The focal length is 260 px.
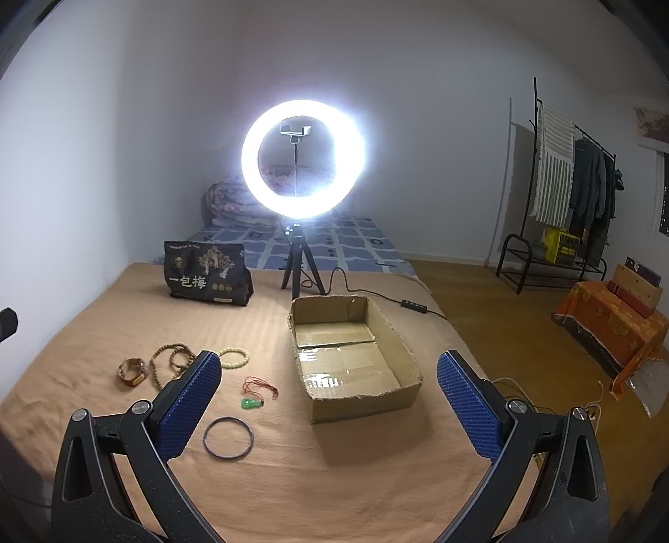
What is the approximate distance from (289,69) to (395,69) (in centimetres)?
74.5

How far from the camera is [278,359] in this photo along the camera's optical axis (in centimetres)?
44.0

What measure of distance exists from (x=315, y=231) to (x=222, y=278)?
0.790 meters

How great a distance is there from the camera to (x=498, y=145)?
5.143ft

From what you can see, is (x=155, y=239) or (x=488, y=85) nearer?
(x=155, y=239)

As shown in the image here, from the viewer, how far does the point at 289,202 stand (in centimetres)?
54.4

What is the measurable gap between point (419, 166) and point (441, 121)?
16.25 inches

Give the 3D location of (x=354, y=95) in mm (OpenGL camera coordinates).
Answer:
(175, 1254, -1441)

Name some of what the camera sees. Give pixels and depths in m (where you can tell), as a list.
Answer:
- cardboard box (356, 364): 0.434 m
- dark bangle (228, 439)

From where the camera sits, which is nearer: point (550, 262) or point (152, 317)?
point (152, 317)

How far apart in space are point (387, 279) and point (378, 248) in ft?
1.220

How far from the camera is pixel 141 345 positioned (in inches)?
16.14

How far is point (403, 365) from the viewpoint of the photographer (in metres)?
0.391

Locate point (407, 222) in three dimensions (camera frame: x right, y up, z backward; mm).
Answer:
(586, 415, -1851)

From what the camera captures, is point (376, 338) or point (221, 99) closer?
point (376, 338)

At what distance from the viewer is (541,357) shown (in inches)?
34.78

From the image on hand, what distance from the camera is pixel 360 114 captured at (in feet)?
4.936

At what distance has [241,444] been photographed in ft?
0.897
